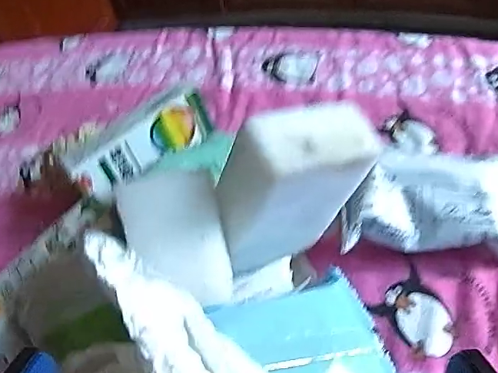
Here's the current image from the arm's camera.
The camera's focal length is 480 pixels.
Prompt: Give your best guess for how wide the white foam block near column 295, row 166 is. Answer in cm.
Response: I'd estimate 7.2 centimeters.

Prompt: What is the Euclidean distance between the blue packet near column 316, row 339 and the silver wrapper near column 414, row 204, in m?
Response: The distance is about 0.101 meters.

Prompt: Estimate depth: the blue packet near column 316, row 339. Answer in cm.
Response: 19.1 centimeters or so.

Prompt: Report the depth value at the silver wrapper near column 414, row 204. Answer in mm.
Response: About 245 millimeters from the camera.

